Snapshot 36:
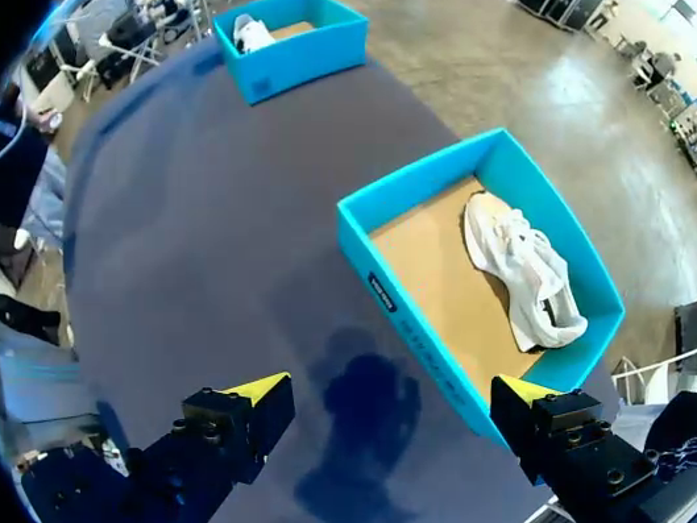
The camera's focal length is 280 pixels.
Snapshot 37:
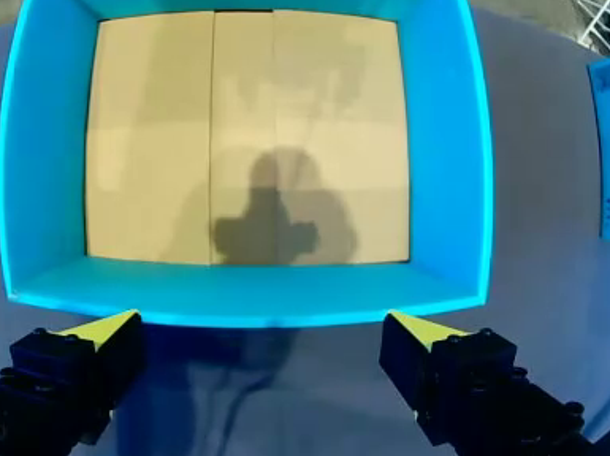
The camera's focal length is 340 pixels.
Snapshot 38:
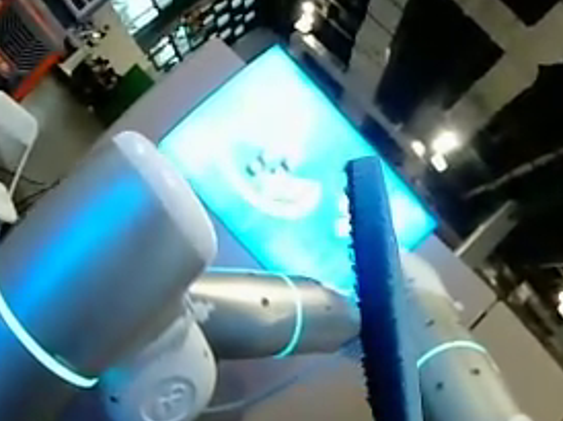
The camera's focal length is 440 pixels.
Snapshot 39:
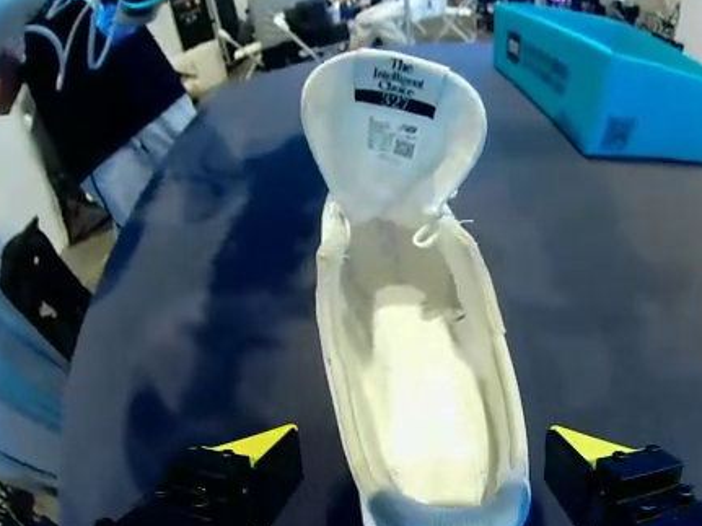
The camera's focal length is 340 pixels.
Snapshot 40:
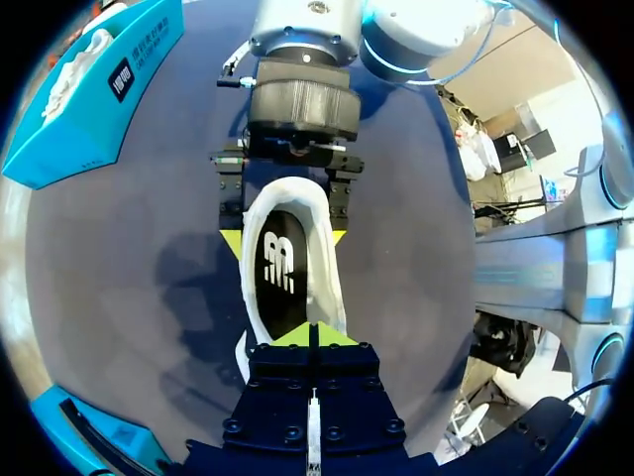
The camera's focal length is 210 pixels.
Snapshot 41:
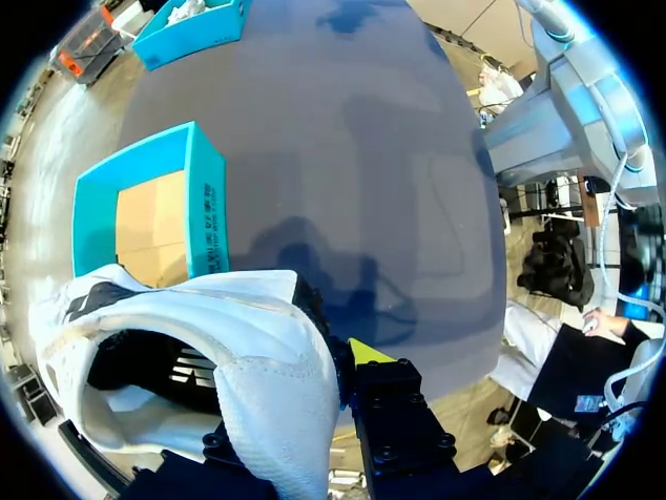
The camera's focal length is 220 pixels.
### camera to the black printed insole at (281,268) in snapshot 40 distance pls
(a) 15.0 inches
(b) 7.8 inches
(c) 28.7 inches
b

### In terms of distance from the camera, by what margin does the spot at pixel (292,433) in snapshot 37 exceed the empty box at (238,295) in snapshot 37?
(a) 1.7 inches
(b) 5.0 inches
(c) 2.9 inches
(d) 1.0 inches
b

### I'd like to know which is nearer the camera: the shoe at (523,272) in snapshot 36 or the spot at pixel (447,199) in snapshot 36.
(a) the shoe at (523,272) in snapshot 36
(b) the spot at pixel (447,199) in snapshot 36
a

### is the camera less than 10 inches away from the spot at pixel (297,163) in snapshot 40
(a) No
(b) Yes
b

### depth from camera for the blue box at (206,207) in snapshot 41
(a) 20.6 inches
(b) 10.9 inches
b

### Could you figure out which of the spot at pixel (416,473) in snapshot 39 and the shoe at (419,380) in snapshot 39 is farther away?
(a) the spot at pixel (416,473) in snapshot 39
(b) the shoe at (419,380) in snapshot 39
b

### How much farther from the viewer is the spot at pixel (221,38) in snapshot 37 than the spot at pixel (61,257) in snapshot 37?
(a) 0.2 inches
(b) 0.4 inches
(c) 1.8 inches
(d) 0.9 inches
c

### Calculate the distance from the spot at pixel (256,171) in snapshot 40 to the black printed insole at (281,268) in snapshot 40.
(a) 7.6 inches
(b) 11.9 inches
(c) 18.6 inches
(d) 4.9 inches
d

